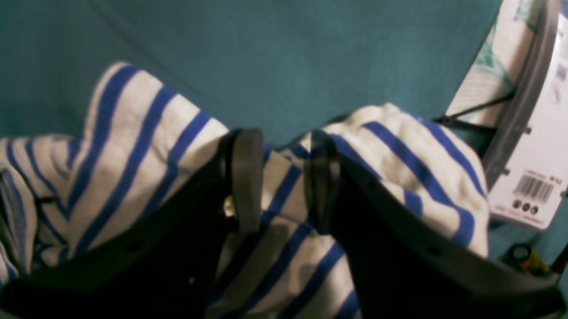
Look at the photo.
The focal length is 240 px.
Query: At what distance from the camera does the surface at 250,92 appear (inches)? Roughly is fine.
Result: approximately 5 in
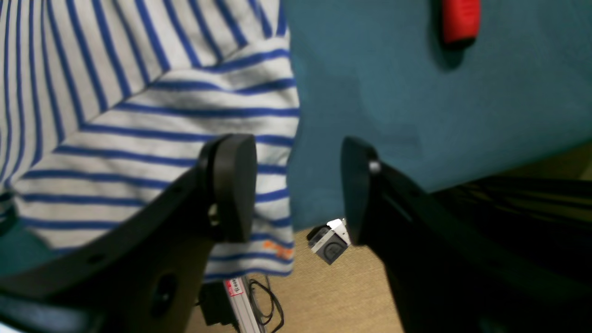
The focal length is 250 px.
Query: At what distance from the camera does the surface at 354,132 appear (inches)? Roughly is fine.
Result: approximately 6 in
